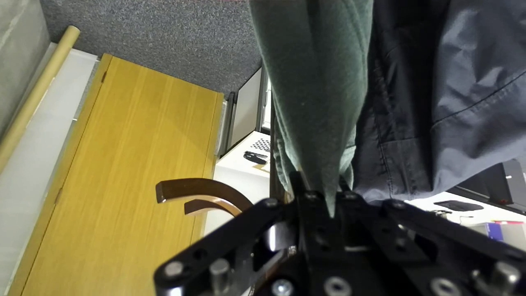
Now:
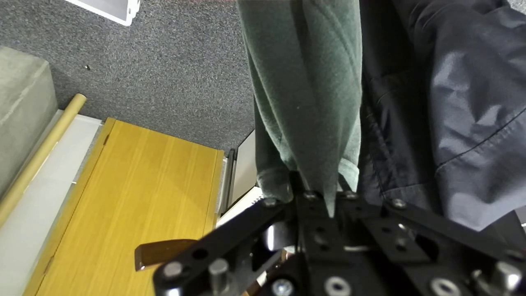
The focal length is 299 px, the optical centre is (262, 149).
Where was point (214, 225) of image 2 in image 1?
[213, 166]
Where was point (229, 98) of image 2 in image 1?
[230, 37]
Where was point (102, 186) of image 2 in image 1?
[103, 124]
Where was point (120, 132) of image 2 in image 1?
[118, 70]
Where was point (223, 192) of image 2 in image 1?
[222, 134]
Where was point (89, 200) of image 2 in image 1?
[91, 137]
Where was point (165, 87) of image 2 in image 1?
[163, 22]
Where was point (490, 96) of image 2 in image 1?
[495, 57]
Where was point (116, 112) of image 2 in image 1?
[113, 47]
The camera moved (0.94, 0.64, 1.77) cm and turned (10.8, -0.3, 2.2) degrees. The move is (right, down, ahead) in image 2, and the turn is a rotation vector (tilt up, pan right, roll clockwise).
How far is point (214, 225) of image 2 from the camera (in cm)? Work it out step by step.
Match in image 1: (213, 166)
Lens distortion: small
Without the rotation = (213, 166) rotated by (-10.8, 0.3, -2.2) degrees = (215, 226)
Shift in x = 215 - 214 = 1 px, too small to triangulate
Depth by eye ≈ 215.8 cm
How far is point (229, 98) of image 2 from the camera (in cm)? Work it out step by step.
Match in image 1: (230, 37)
Lens distortion: small
Without the rotation = (230, 37) rotated by (-10.8, 0.3, -2.2) degrees = (230, 99)
Shift in x = 230 - 229 = 1 px, too small to triangulate
Depth by eye ≈ 207.8 cm
